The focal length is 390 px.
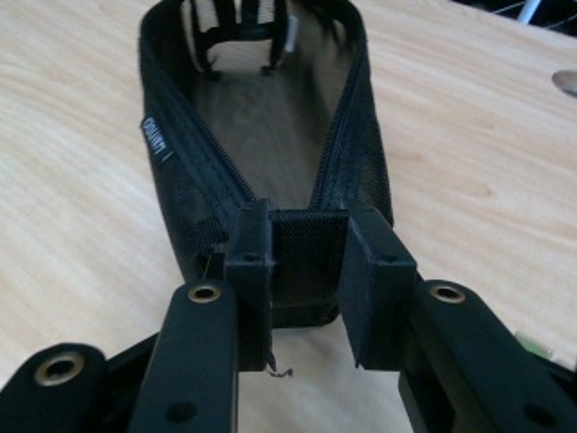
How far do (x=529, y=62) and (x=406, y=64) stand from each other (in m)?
0.107

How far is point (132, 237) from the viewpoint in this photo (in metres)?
0.183

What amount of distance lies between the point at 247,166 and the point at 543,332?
16.0 centimetres

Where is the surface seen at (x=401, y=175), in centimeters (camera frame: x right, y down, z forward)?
(6.4, -2.3, 22.8)

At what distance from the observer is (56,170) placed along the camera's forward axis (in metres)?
0.206

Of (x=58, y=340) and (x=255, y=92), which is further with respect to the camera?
(x=255, y=92)

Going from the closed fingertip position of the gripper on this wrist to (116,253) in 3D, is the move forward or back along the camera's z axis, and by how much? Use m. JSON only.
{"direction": "forward", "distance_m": 0.063}

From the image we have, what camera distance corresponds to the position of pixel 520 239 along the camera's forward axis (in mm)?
206

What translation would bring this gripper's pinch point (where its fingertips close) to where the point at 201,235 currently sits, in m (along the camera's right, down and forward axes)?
(-0.028, -0.001, 0.001)

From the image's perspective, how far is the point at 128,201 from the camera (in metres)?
0.196

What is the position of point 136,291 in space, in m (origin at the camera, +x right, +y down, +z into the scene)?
(-0.066, 0.032, 0.165)

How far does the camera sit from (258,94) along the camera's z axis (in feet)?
0.870

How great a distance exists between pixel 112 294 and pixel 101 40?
232mm

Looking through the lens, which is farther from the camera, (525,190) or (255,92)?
(255,92)

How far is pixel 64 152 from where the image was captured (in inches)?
8.46

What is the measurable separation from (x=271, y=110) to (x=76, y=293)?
6.25 inches

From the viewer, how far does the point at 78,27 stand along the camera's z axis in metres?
0.311

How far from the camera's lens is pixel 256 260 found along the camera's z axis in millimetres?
76

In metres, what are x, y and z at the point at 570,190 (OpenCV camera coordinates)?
(0.161, -0.015, 0.233)

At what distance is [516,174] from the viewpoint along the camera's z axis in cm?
23.8

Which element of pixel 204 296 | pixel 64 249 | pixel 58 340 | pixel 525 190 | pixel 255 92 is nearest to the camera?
pixel 204 296

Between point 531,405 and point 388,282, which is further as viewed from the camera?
point 388,282

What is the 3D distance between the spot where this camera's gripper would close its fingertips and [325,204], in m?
0.014

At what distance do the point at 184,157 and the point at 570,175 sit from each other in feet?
0.757

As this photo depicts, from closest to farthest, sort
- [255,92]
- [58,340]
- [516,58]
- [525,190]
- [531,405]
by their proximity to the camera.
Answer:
[531,405] < [58,340] < [525,190] < [255,92] < [516,58]

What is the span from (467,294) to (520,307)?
12.9cm

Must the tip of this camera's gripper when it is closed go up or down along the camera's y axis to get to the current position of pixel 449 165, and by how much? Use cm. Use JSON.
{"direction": "up", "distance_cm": 3.7}
